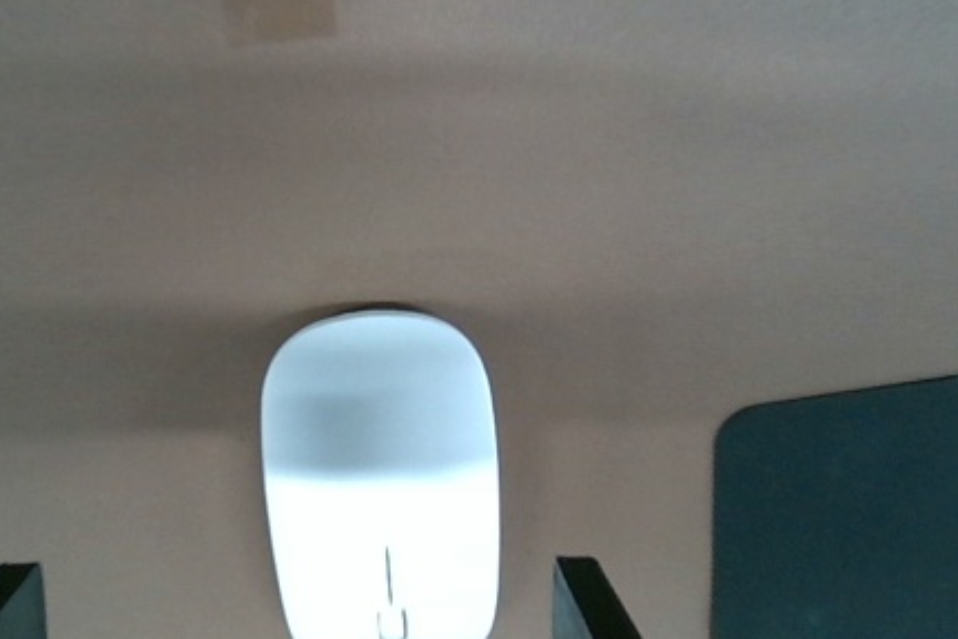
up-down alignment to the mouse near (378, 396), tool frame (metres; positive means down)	-0.023
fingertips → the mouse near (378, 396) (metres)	0.056
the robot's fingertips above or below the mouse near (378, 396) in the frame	below
